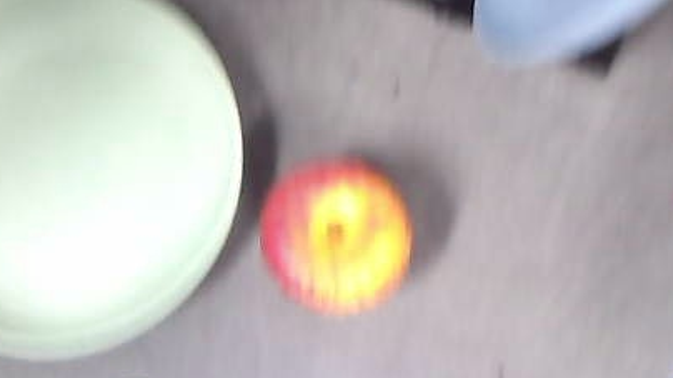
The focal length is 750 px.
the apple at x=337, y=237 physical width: 2.7 inches
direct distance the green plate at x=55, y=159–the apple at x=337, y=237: 7.1 inches
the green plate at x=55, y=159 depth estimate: 16.1 inches
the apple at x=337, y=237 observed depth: 13.2 inches
